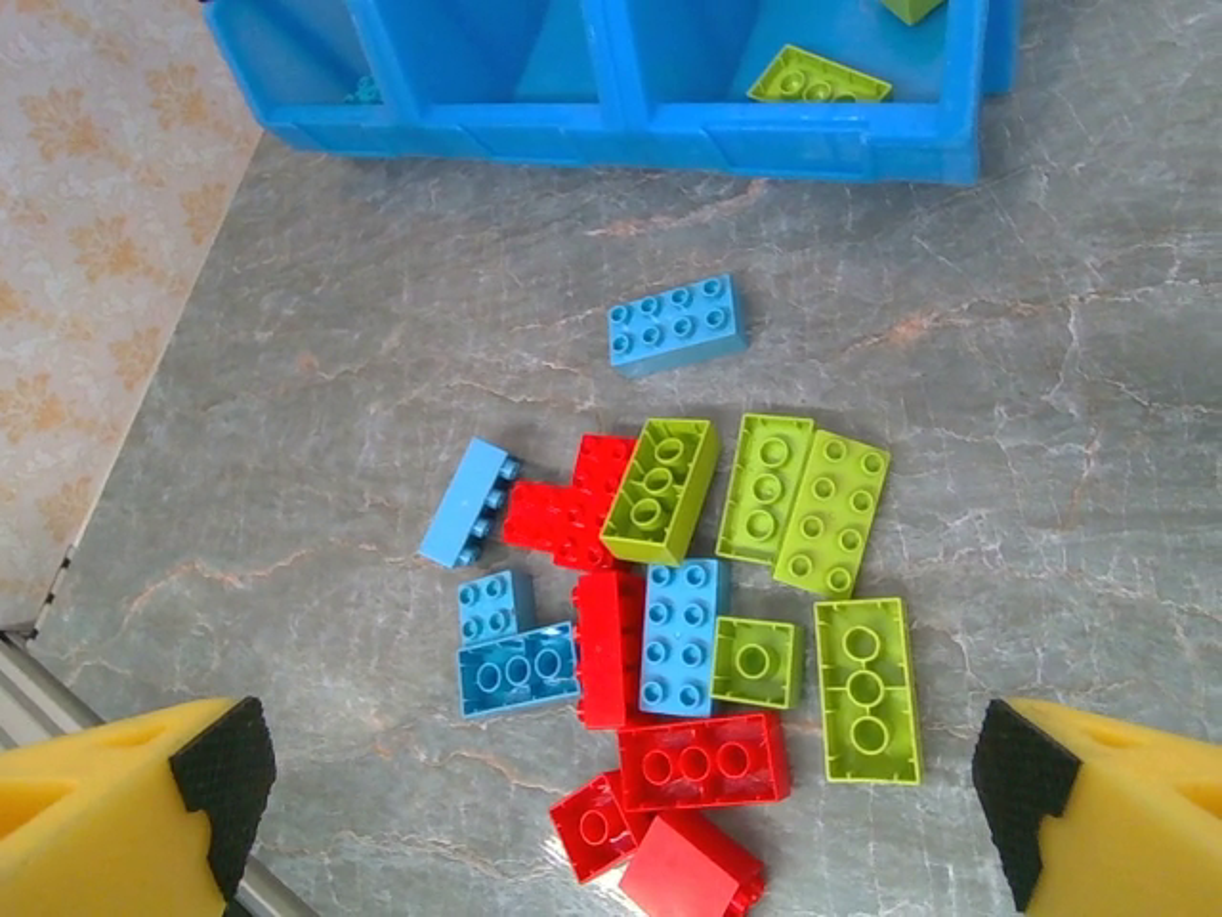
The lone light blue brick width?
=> approx. 35 mm
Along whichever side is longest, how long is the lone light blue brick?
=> approx. 65 mm
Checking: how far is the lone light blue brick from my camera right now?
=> approx. 350 mm
